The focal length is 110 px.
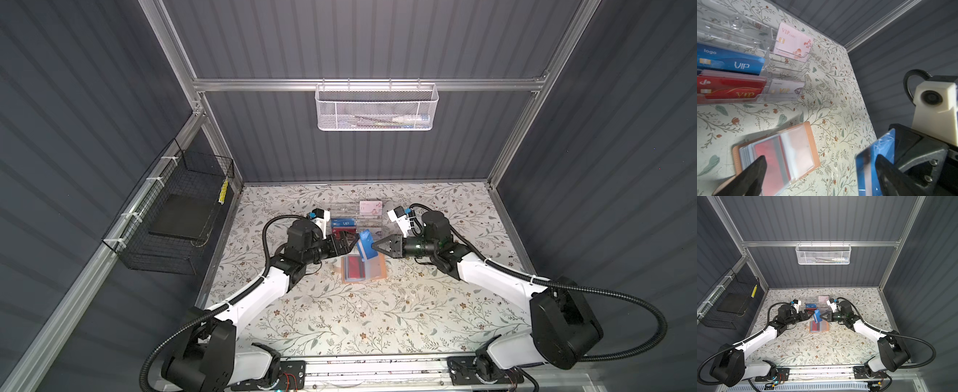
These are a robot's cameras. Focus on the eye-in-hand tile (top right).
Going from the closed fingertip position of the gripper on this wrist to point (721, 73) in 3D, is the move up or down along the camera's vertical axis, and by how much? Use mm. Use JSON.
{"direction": "up", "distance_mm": 84}

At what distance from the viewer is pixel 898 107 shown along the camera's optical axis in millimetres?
650

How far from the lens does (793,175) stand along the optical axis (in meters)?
0.221

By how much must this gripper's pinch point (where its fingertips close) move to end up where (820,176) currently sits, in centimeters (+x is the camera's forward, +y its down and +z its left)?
(19.9, 14.7, 1.3)

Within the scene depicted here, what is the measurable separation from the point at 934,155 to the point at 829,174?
25.9 centimetres

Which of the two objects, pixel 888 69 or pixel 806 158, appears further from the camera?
pixel 888 69

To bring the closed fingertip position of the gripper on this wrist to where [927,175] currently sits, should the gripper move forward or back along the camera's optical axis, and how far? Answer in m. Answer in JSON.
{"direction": "forward", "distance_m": 0.056}

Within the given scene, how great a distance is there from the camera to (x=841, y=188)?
1.107ft

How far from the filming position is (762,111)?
23.1cm

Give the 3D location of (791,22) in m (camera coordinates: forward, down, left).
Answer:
(0.402, -0.262, 0.133)

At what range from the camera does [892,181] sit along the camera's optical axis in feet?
0.243

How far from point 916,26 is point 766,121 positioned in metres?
0.787

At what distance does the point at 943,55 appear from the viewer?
538mm

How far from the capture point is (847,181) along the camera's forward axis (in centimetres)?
36.7

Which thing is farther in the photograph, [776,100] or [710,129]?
[776,100]

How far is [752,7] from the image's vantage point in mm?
290

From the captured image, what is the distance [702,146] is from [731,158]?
0.043 m

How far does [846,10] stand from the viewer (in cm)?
52.9

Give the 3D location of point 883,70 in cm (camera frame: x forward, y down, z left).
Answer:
(68.3, -15.4, -33.5)

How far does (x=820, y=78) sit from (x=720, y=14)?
1.005 ft

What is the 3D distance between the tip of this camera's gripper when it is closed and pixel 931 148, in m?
0.144

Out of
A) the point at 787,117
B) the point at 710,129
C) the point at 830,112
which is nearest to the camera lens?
the point at 710,129

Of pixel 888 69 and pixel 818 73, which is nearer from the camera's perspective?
pixel 818 73

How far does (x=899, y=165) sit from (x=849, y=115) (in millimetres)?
384

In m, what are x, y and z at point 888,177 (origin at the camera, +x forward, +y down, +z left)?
(0.078, 0.051, -0.041)

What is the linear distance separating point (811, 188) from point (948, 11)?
84.5 centimetres

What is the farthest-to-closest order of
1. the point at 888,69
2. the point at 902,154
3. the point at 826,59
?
the point at 888,69 → the point at 826,59 → the point at 902,154
